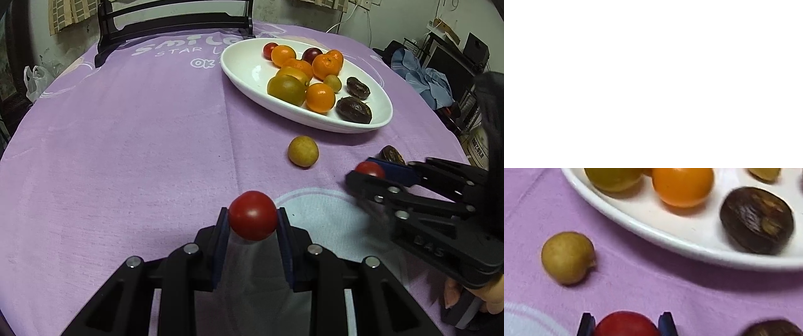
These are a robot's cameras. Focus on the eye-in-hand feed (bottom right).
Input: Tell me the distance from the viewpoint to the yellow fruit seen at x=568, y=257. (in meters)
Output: 0.139 m
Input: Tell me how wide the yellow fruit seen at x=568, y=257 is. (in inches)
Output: 1.1 in
